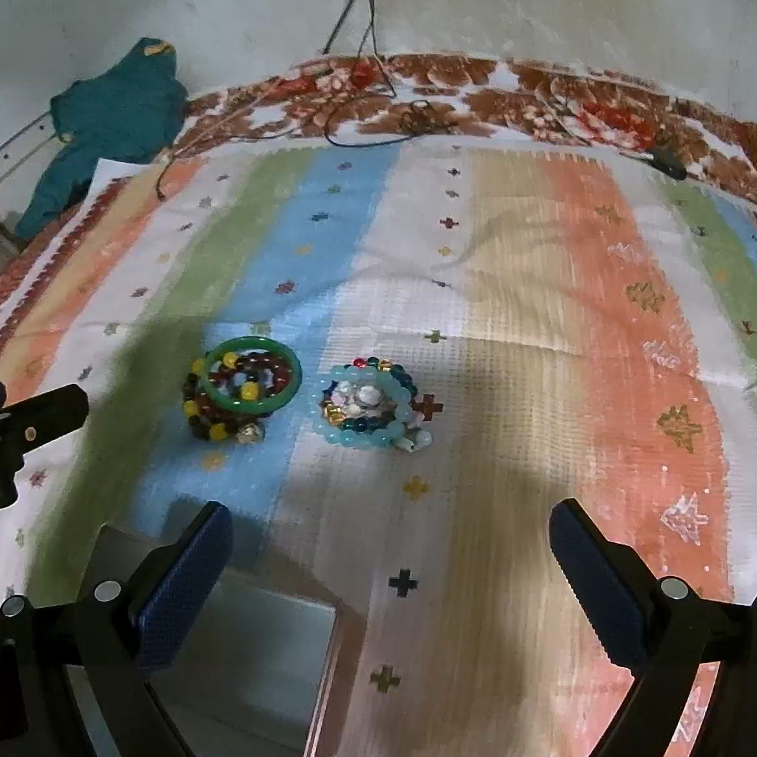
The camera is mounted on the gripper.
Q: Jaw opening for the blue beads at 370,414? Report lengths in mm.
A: 83 mm
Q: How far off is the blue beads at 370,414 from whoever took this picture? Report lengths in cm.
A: 26.5 cm
